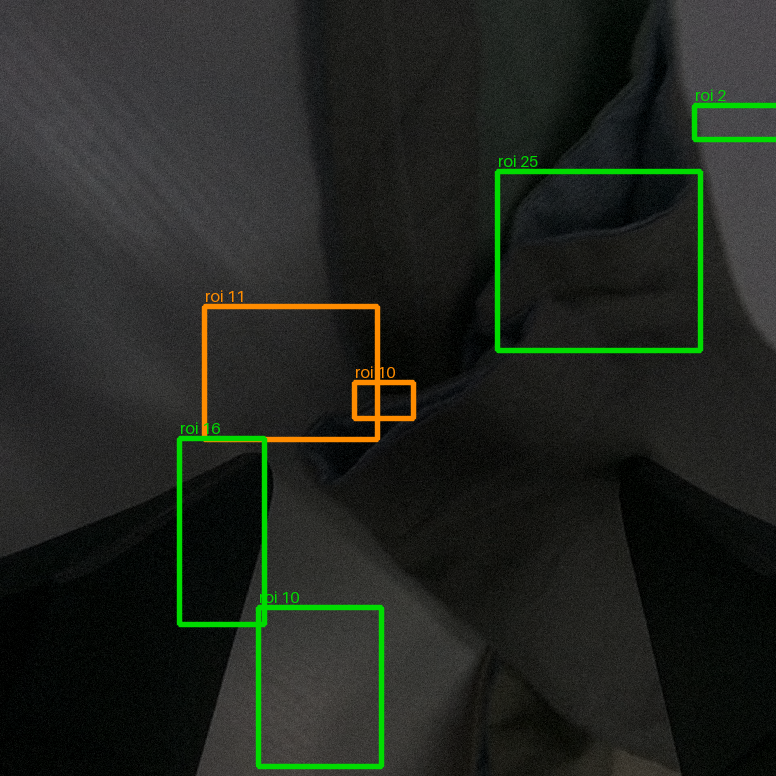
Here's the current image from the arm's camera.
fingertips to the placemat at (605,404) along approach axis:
1 centimeter
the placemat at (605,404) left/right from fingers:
4 centimeters right
